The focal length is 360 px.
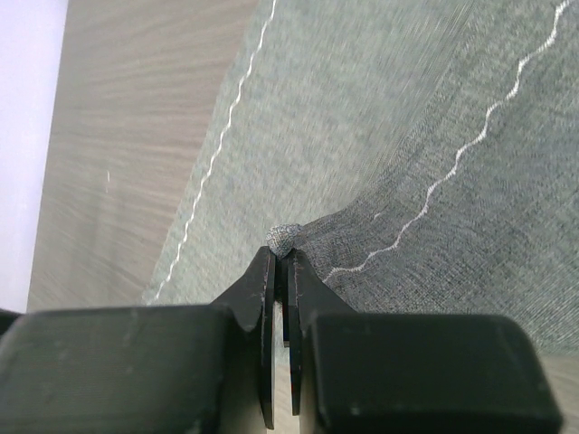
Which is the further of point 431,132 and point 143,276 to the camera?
point 143,276

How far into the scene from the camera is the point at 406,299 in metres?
0.156

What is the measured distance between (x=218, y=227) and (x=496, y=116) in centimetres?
22.4

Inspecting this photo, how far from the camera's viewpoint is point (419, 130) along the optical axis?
18.5 cm

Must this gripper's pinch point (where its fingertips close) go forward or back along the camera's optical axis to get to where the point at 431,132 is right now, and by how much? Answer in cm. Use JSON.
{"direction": "forward", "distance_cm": 2.5}

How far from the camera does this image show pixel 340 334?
3.7 centimetres

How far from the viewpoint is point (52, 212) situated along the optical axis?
571mm

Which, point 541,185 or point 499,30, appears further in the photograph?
point 499,30

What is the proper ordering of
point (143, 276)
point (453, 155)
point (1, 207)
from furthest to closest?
point (1, 207)
point (143, 276)
point (453, 155)

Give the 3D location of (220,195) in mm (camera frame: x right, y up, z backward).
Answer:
(-61, 18, -309)

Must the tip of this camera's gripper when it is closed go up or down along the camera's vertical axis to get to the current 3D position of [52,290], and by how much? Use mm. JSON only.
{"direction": "down", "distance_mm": 98}

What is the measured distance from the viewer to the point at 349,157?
23.2 centimetres

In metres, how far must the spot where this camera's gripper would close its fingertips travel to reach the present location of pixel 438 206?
0.075

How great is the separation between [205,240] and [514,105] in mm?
252

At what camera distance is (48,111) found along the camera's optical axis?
0.609 meters

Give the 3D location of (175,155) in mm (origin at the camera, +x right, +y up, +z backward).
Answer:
(-118, 63, -360)

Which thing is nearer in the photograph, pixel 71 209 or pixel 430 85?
pixel 430 85

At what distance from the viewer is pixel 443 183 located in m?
0.163

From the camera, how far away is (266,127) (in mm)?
280

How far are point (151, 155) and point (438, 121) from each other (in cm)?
31.3

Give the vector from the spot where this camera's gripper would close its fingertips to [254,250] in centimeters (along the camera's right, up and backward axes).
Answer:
(-2.6, -0.9, -13.1)

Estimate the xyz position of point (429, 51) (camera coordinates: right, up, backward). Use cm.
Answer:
(8.0, 9.6, -20.3)

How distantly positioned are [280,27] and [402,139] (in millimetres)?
142

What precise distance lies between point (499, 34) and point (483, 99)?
1.52 inches

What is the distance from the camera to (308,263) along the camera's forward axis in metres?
0.124

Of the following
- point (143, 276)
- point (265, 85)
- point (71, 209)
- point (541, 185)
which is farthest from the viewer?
point (71, 209)
